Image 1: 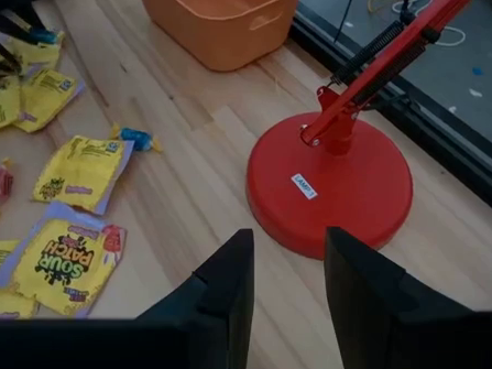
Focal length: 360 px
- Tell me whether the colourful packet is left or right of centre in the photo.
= left
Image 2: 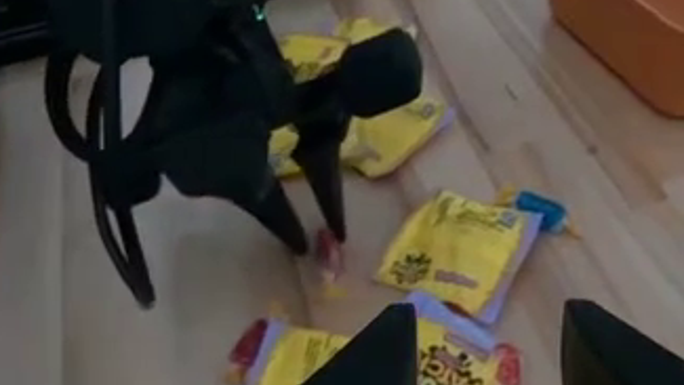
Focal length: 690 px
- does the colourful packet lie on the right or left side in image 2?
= right
